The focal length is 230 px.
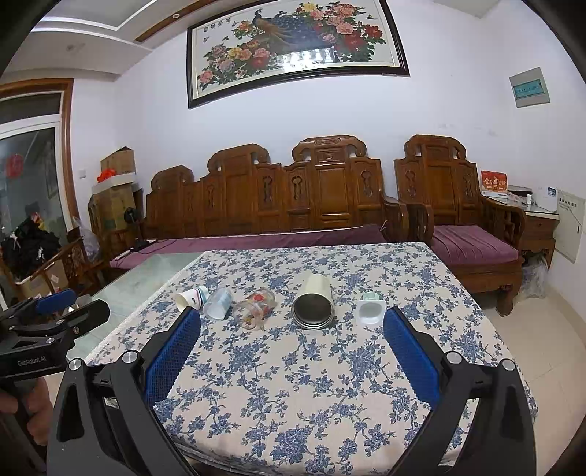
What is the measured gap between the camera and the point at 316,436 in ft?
0.766

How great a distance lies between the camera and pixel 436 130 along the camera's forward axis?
124.5cm

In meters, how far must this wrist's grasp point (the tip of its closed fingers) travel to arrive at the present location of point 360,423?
0.267

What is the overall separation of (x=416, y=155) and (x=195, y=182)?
1760 millimetres

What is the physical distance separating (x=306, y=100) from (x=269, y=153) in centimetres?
49.5

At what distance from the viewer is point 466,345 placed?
0.318 metres

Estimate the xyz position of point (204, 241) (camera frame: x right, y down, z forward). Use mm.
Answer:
(-644, -37, 1587)

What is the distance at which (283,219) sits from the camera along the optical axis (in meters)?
1.598

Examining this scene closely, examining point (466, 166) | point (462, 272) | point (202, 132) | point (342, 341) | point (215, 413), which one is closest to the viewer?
point (215, 413)

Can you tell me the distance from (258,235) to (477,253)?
4.473ft

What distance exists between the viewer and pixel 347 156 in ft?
4.740

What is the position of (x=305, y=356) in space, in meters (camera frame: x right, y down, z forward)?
(0.026, 0.209, 0.395)

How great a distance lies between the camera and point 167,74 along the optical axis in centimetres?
145.0

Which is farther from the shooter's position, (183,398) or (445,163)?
(445,163)

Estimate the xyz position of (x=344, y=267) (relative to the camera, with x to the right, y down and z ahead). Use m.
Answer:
(0.174, 0.068, 0.730)

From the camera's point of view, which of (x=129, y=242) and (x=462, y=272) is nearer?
(x=462, y=272)

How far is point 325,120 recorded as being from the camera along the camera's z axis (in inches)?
55.82

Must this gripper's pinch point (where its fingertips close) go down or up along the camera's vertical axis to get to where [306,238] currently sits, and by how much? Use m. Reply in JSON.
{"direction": "up", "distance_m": 0.087}

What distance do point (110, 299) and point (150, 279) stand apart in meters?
0.204

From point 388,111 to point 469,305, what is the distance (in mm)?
1438

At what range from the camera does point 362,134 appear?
139.6 cm

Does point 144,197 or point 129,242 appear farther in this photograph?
point 144,197

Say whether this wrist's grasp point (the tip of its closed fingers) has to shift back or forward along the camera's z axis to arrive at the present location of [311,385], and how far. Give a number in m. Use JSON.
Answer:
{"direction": "forward", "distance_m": 0.199}

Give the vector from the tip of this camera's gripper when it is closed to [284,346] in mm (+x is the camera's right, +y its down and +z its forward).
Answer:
(-17, 166, 297)

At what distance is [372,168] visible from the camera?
55.67 inches

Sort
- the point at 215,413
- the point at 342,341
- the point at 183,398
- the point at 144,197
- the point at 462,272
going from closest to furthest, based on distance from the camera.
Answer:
the point at 215,413, the point at 183,398, the point at 342,341, the point at 462,272, the point at 144,197

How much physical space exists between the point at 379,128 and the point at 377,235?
2.565 ft
